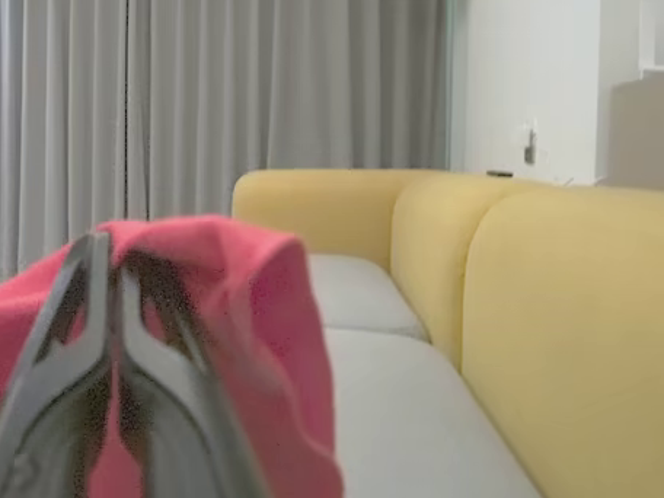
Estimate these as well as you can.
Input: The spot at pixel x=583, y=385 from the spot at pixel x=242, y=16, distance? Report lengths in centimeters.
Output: 303.0 centimeters.
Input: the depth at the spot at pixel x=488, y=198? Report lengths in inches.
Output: 65.2 inches.
